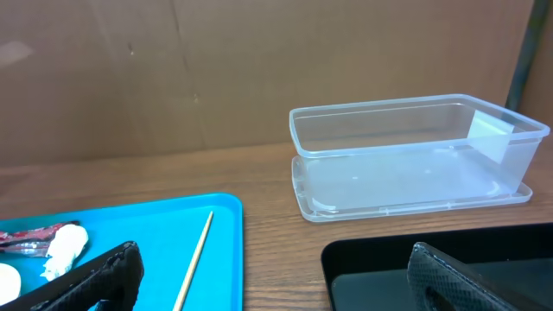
what's the forward distance to the black tray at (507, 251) from the fingertips along the gripper's axis
I need it in cm. Leave out the unit.
15.6
How far should you strafe to line up with the black tray? I need it in cm. Leave out the unit. Positive means right.
24.8
